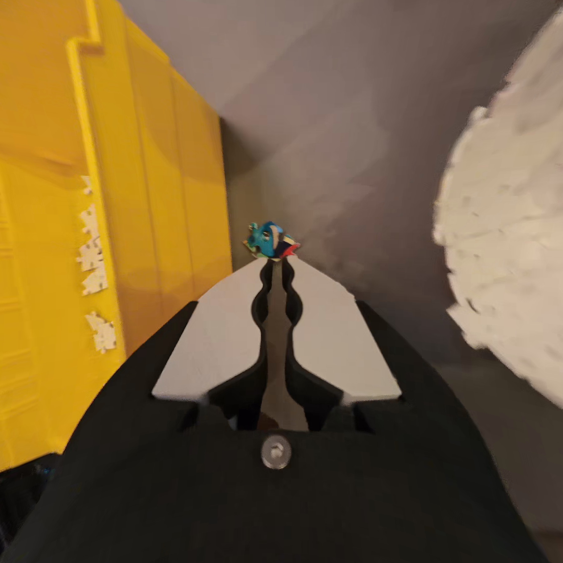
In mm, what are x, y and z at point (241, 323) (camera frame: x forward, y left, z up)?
(84, 14, -14)

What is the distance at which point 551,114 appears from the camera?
0.093 meters

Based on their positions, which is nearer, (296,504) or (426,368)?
(296,504)

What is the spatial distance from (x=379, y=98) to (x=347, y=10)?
0.053 meters

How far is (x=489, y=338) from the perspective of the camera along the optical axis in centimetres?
9.2

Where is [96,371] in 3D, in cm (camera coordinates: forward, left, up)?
(27.3, 20.6, -9.9)

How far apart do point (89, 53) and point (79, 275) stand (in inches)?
9.25

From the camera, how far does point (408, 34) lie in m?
0.130

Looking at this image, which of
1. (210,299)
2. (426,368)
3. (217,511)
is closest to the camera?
(217,511)

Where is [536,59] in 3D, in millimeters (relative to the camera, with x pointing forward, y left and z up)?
(77, -78, 68)

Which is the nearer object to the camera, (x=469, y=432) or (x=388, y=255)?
(x=469, y=432)

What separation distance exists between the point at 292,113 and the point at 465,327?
0.154m

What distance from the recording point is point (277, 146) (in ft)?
0.543

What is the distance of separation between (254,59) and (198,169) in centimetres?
8.5

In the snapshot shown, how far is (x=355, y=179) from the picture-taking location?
151 millimetres

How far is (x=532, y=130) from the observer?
0.311 ft

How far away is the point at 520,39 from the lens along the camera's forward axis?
115mm

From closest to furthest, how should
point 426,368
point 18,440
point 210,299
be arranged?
point 426,368 → point 210,299 → point 18,440

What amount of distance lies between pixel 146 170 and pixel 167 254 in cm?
4.1

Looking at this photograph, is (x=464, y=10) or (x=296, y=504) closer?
(x=296, y=504)

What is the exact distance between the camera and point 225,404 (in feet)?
0.221

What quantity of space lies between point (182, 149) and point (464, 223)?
144 millimetres

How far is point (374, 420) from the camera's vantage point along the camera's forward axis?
2.31 inches
